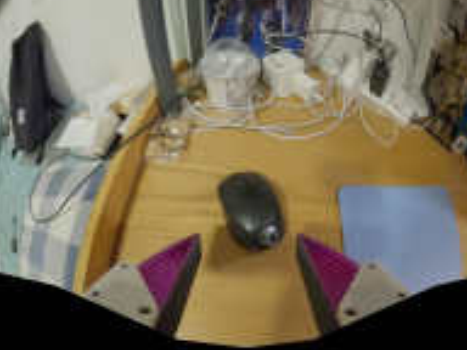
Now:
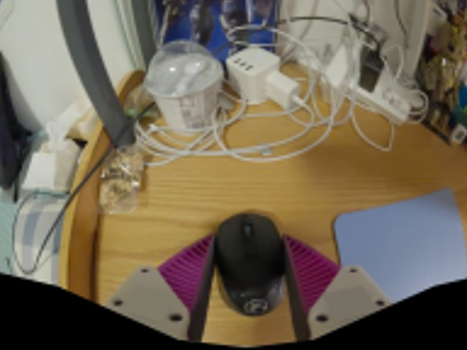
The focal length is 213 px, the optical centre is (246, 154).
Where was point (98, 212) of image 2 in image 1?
[142, 162]
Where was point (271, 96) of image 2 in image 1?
[295, 91]
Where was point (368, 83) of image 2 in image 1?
[376, 89]
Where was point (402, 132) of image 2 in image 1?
[405, 133]
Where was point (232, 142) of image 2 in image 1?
[262, 121]
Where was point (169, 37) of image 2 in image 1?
[217, 34]
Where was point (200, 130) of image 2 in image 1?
[238, 108]
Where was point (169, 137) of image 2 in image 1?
[211, 112]
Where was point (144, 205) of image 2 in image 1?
[185, 159]
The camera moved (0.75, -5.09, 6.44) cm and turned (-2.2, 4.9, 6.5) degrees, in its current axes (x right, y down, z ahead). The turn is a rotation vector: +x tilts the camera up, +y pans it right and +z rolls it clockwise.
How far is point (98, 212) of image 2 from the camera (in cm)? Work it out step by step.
Match in image 1: (142, 162)
Lens distortion: too large to triangulate
Depth ≈ 20.6 cm
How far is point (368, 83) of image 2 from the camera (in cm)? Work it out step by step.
Match in image 1: (376, 89)
Lens distortion: too large to triangulate
Depth ≈ 29.4 cm
